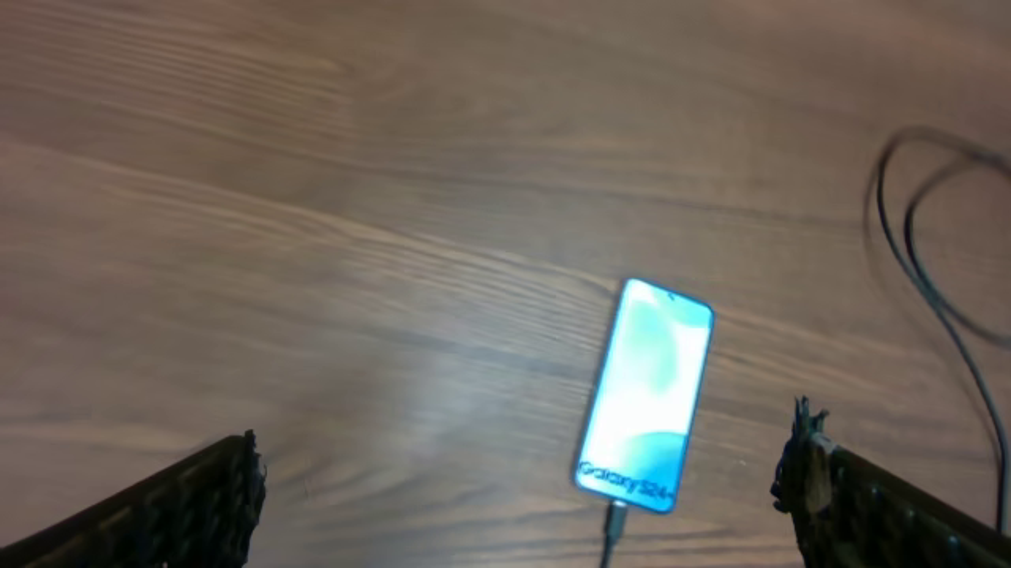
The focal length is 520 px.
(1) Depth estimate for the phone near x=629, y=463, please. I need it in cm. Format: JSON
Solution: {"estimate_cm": 35.6}
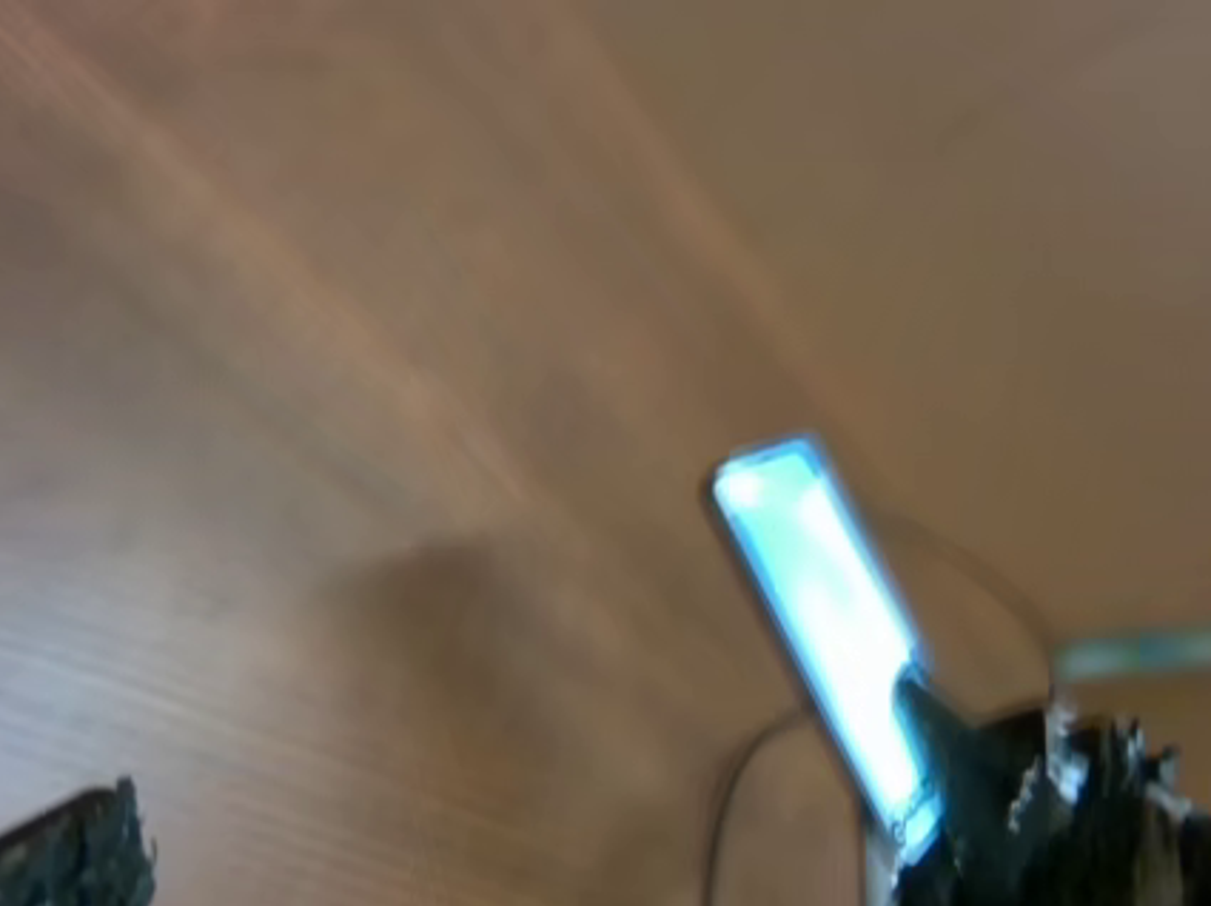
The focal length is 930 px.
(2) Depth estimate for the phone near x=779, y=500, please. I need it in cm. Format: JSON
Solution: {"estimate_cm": 36.2}
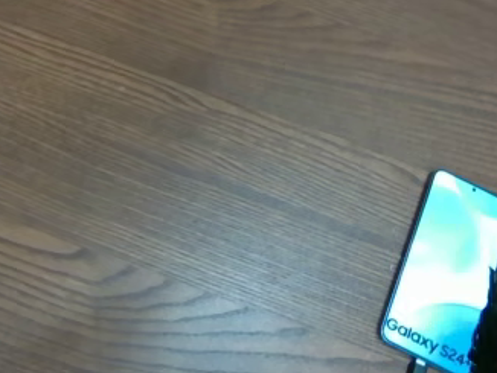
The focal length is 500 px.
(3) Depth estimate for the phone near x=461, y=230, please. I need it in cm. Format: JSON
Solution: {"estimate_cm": 41.1}
